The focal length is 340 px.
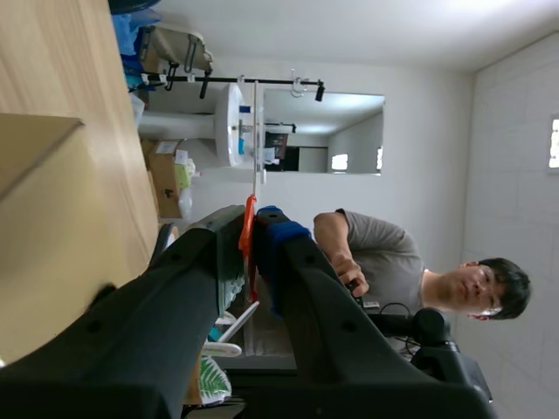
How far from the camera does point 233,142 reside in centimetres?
222.6

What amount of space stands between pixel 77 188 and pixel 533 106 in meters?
2.38

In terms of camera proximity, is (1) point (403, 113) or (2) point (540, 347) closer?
(2) point (540, 347)

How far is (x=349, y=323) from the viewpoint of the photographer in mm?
68

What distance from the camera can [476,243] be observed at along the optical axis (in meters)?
2.38

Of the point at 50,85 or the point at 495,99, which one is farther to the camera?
the point at 495,99

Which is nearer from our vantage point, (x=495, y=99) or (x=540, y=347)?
(x=540, y=347)

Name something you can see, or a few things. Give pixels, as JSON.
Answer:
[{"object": "thin orange strip", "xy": [249, 249]}]

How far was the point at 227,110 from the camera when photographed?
2061 mm

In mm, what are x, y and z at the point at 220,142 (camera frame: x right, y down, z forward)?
(-403, -407, 2149)

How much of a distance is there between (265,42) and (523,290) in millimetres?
1843

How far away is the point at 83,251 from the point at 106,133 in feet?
0.95

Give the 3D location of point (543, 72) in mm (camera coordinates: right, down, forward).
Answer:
(1421, -739, 1848)

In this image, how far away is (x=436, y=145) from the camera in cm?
245.9

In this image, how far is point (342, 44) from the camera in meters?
2.06

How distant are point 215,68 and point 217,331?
6.685ft

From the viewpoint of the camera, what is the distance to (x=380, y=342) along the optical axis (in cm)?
6.3

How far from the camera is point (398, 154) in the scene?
2.46 meters
